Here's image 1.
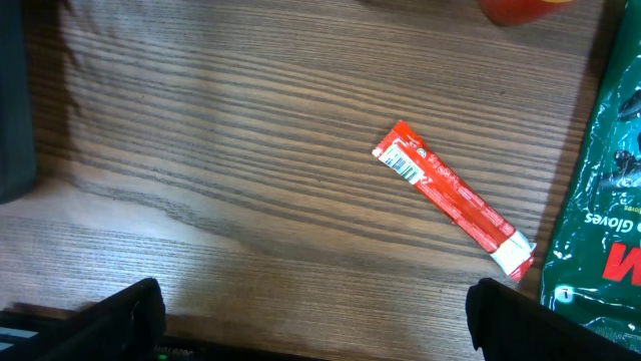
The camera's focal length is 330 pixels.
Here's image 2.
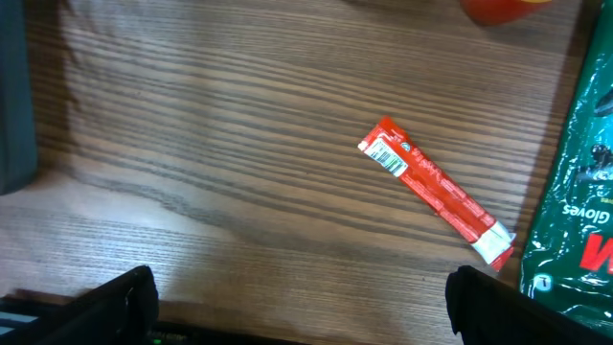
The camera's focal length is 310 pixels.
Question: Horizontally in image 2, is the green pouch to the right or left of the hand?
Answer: right

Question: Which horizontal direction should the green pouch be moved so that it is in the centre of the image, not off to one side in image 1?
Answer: left

